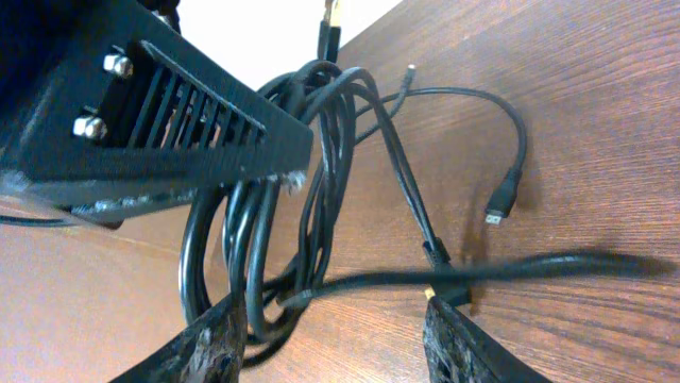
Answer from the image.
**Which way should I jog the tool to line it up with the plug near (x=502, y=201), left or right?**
right

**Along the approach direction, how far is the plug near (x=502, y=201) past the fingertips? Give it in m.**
0.150

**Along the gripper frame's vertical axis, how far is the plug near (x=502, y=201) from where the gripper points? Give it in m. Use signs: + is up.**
-0.039

